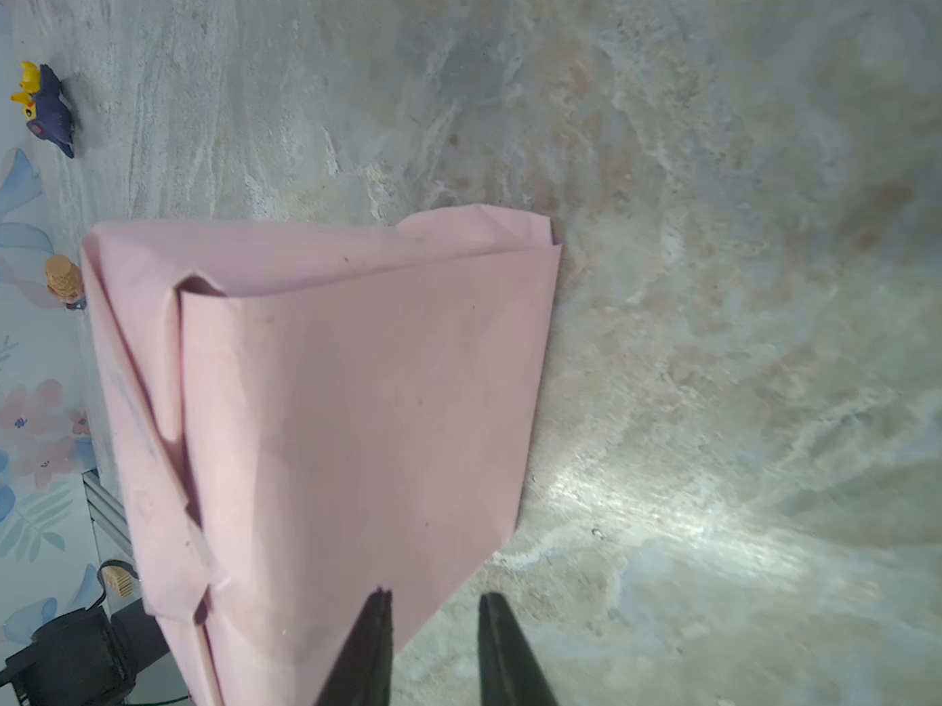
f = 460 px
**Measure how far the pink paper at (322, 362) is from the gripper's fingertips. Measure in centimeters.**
5.8

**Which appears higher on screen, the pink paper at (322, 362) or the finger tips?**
the pink paper at (322, 362)

